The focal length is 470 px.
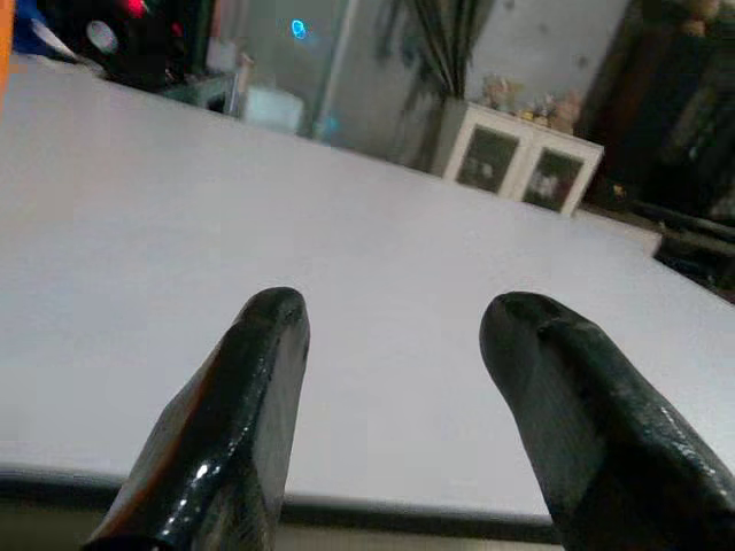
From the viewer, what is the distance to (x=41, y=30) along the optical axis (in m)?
0.818

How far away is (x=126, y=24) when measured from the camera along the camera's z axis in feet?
3.260

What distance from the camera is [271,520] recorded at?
0.225 ft

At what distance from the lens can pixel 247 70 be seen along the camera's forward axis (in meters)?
1.216

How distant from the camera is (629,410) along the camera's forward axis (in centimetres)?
6.2

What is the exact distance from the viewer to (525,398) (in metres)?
0.086

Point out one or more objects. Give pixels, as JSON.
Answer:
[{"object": "tabletop", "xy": [379, 265]}]

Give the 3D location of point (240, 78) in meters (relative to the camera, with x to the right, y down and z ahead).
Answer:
(-0.328, -0.501, 1.211)

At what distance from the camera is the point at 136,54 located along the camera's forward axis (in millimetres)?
1007

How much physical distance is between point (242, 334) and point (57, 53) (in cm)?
96.8

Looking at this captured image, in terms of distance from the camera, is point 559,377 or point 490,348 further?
point 490,348

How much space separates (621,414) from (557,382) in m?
0.012

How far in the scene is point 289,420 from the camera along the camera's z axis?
91 millimetres

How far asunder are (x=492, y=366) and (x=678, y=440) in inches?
1.78

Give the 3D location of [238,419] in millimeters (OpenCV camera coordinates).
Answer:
(-16, 19, 59)

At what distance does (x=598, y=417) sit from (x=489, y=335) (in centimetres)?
3.9
